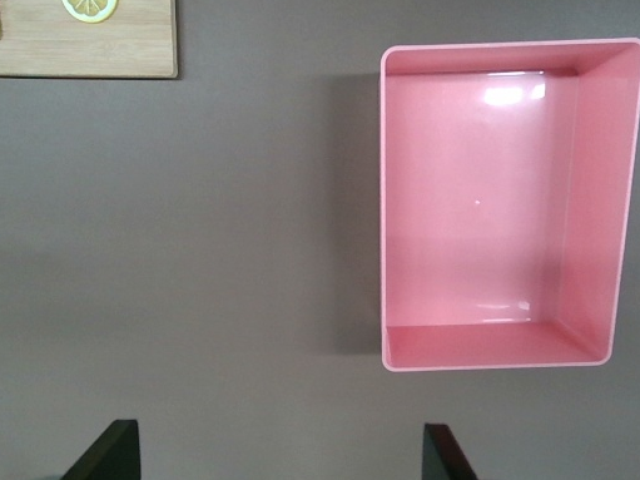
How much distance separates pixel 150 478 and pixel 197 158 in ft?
1.445

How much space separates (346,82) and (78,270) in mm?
393

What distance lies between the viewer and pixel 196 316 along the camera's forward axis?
0.603m

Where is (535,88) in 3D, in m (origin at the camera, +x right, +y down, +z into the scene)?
(0.240, -0.169, 0.544)

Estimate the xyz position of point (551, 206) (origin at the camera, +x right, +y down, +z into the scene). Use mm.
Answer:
(272, -40, 570)

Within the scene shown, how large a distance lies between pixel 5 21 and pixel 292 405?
0.554m

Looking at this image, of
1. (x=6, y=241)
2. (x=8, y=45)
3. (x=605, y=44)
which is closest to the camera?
(x=605, y=44)

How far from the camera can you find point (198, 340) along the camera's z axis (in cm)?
60.9

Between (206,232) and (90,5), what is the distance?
271 millimetres

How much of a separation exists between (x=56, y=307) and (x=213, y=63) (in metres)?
0.358

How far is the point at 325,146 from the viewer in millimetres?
560

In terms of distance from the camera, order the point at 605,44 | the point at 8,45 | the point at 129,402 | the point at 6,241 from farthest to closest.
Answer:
the point at 129,402, the point at 6,241, the point at 8,45, the point at 605,44

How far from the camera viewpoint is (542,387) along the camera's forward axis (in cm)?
61.7

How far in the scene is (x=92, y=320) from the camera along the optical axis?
23.83 inches

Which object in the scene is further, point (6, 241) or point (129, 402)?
point (129, 402)

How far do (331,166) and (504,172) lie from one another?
7.87 inches

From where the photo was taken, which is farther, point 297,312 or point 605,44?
point 297,312

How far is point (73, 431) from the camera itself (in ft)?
2.093

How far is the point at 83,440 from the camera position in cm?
64.0

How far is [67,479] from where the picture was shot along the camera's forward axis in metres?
0.113

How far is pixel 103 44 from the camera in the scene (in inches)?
20.88

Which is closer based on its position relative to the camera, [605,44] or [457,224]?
[605,44]

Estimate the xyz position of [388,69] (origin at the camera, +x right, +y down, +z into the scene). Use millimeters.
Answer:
(72, -179, 514)
